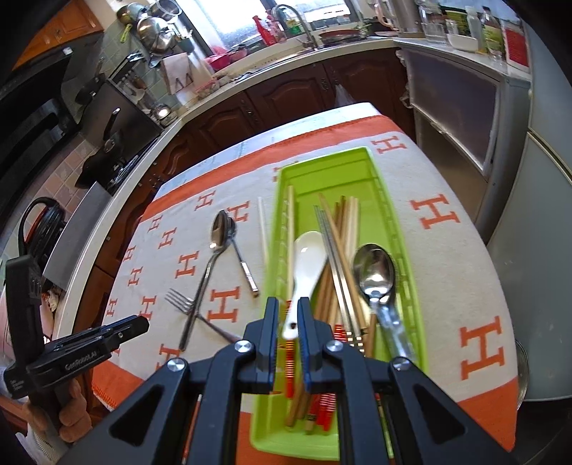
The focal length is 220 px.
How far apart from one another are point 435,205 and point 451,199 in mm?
26

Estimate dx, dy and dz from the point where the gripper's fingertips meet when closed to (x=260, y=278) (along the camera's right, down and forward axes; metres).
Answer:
(-0.031, 0.000, 0.118)

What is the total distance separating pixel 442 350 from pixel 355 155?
23.0cm

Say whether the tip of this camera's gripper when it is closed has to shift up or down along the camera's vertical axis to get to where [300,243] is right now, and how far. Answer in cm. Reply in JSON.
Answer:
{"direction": "up", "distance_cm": 4.0}

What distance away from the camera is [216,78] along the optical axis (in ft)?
3.286

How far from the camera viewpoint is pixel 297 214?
0.907 feet

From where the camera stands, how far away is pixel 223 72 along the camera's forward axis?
3.477ft

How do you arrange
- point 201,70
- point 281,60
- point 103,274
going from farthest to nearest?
point 201,70 → point 281,60 → point 103,274

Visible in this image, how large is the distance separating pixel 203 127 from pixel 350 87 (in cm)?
73.1

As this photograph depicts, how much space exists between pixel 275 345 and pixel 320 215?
0.595 feet

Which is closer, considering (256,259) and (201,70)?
(256,259)

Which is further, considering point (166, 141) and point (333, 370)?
point (166, 141)

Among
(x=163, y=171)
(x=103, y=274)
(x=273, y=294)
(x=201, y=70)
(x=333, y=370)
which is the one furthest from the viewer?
(x=201, y=70)

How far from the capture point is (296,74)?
2.391ft

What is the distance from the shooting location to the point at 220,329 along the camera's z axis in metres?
0.228

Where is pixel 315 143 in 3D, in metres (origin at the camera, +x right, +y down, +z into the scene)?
(0.052, -0.189, 0.366)

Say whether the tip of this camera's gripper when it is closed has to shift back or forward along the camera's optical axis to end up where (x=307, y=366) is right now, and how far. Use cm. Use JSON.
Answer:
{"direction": "back", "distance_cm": 5.7}

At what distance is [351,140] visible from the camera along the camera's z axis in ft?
1.085

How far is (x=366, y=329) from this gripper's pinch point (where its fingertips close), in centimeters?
7.4

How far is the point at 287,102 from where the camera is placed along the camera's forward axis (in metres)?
0.840

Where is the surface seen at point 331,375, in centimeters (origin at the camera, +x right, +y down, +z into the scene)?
(1.6, 4.7, 6.8)

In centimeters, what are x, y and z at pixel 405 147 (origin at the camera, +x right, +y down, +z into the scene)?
(18.1, -15.0, 27.1)

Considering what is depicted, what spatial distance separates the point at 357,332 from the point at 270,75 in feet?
3.264

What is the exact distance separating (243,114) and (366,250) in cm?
97.0

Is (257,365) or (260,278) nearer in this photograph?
(257,365)

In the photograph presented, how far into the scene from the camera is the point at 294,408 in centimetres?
14.4

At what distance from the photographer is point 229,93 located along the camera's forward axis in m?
0.791
